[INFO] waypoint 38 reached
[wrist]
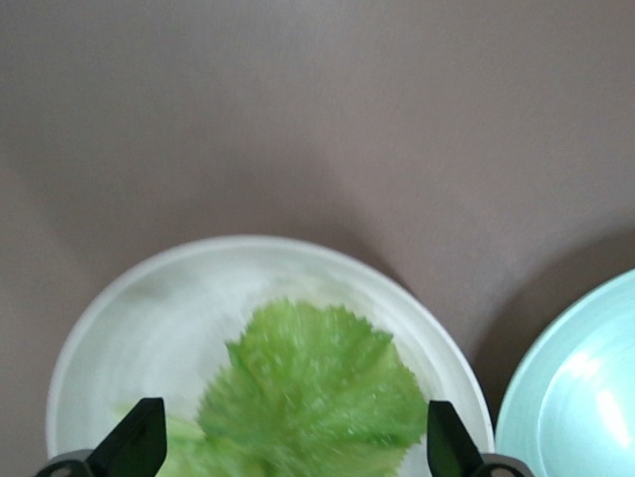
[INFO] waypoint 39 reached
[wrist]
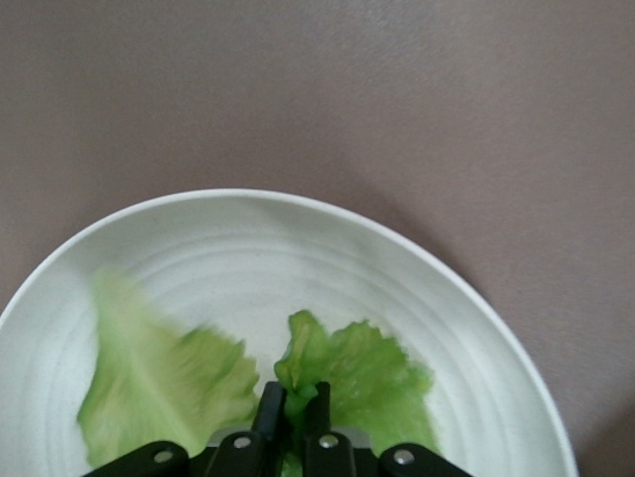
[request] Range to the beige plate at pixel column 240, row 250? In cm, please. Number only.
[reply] 16.2
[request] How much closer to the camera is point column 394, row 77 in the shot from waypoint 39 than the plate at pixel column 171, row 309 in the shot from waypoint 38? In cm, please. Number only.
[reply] 6.6
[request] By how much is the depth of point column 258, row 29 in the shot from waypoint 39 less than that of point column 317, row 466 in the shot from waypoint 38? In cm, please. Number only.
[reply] 4.8
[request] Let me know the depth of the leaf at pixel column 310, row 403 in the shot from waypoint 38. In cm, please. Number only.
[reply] 21.4
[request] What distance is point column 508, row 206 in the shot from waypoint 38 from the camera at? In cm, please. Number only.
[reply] 21.7
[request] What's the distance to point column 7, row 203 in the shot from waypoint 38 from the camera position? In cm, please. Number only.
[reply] 24.9
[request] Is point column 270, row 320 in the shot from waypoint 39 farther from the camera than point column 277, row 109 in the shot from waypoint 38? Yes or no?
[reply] No
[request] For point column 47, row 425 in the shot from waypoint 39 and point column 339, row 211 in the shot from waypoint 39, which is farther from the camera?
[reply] point column 47, row 425 in the shot from waypoint 39
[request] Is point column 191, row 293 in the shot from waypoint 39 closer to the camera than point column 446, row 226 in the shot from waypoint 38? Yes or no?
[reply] Yes
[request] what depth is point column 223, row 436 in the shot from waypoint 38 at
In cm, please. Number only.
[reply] 22.5
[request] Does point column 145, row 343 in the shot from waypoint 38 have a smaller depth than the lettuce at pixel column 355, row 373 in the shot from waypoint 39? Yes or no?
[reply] No
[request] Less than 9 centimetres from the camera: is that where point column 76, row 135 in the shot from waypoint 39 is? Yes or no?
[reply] No
